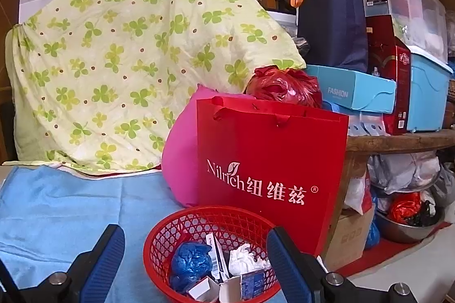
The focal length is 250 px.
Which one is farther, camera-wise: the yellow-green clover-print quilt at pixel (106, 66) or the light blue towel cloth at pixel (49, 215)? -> The yellow-green clover-print quilt.
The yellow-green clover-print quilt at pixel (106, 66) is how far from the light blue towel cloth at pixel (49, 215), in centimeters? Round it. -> 80 centimeters.
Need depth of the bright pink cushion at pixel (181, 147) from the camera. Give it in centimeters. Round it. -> 76 centimeters.
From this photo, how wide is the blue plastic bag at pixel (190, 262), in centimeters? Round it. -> 7 centimeters.
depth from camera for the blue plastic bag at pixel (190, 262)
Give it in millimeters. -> 381 millimeters.
